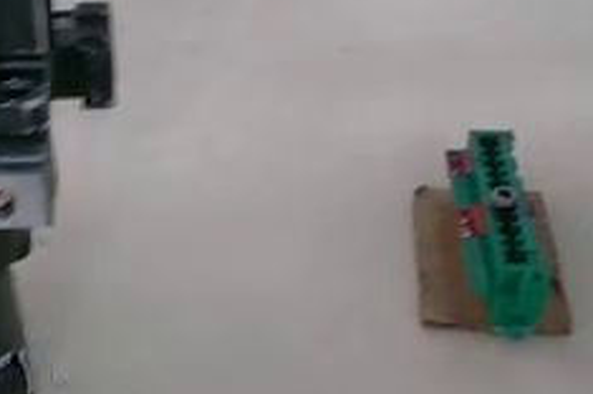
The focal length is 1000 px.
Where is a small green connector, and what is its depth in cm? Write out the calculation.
Pixel: (503, 253)
Edges: (462, 244), (533, 225)
Size in the image = √((533 − 462)² + (244 − 225)²) = 73 px
Actual size ≈ 1.4 cm
Distance = focal length × actual size / size in the image = 1000 × 1.4 / 73 = 19.2 cm
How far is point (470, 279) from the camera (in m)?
0.185
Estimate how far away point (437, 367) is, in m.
0.181
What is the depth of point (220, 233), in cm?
20.5
